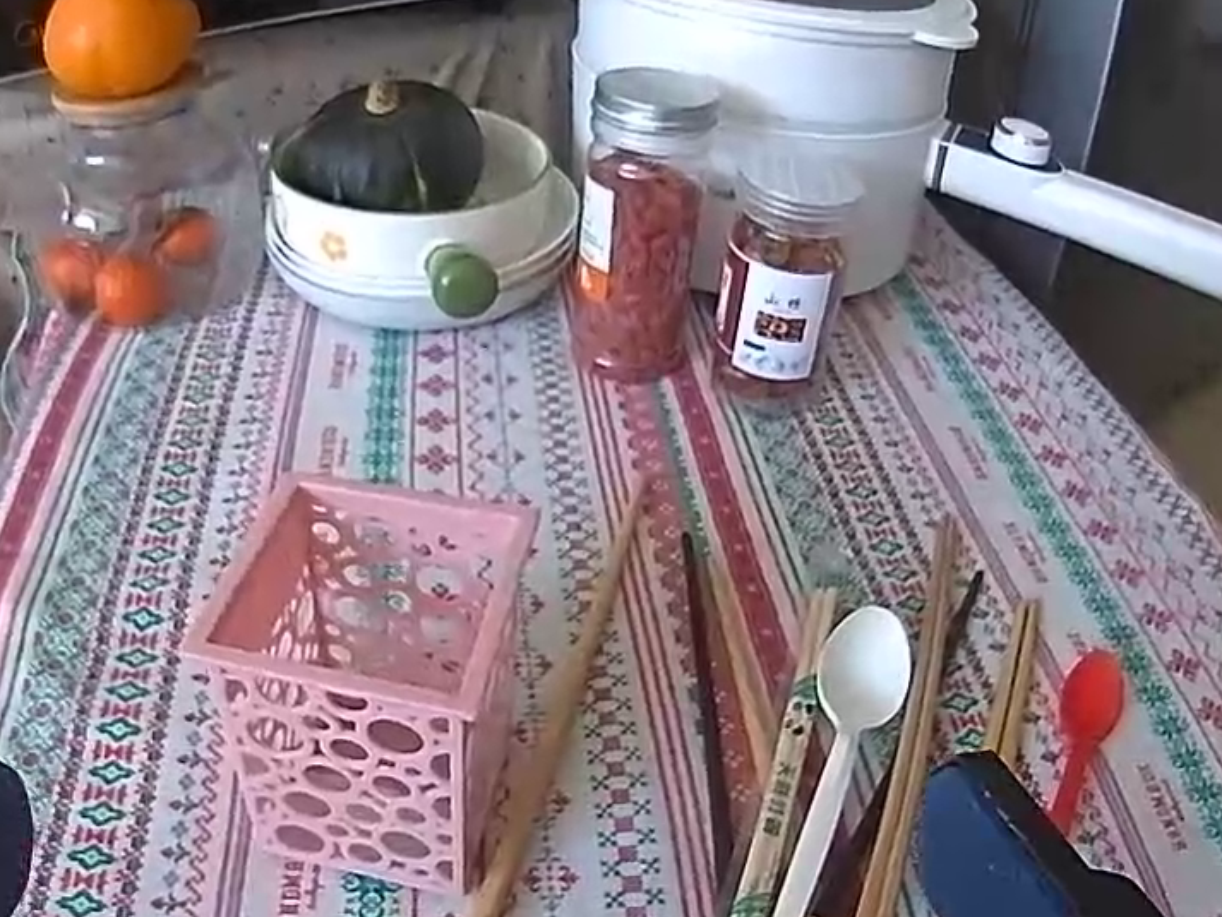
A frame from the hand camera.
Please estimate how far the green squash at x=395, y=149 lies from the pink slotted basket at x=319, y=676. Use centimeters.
33.4 cm.
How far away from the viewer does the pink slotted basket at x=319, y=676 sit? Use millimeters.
245 mm.
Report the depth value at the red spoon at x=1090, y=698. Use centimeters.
34.7 cm.
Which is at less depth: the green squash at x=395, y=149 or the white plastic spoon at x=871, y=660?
The white plastic spoon.
